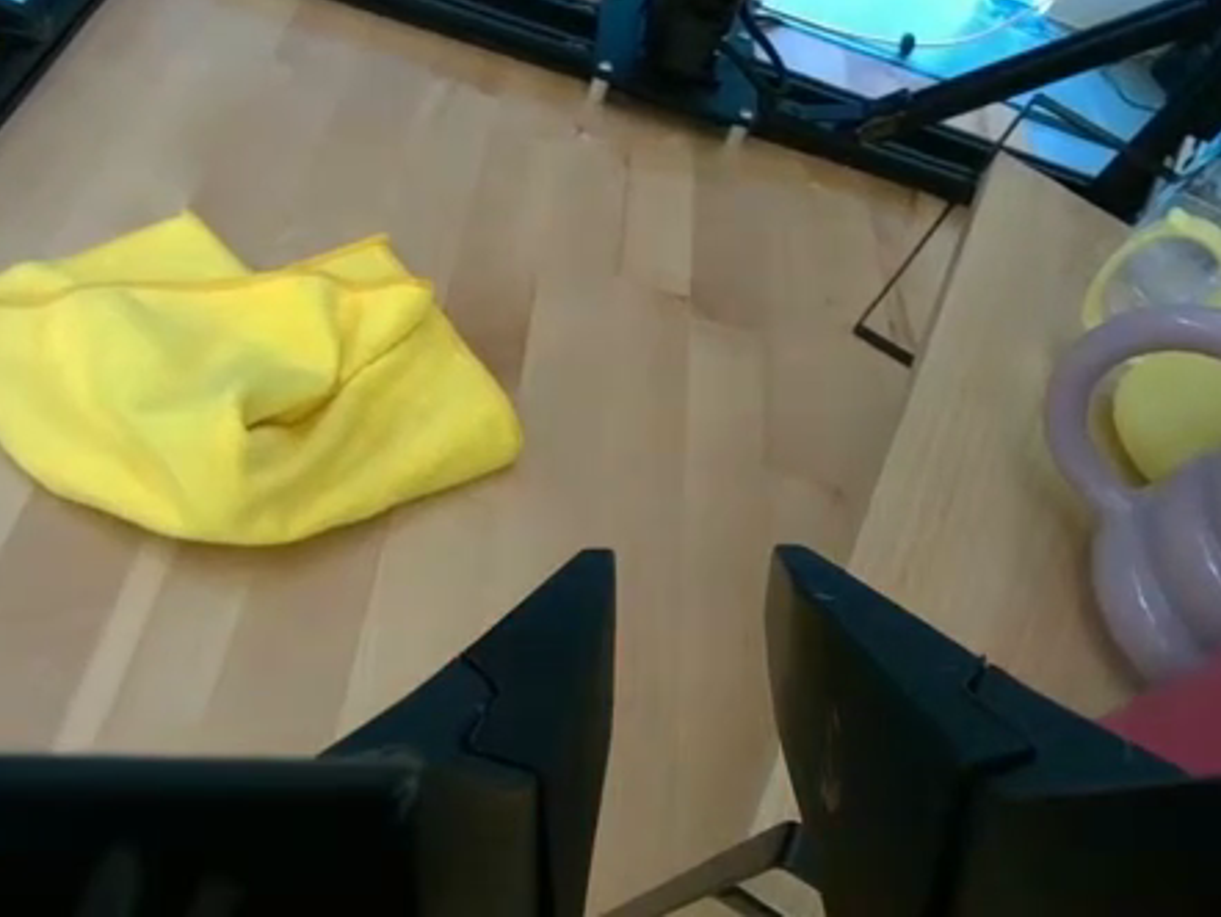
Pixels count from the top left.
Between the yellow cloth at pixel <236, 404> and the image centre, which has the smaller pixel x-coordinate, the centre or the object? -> The object.
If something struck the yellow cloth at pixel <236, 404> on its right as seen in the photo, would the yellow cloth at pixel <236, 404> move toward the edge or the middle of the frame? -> The edge.
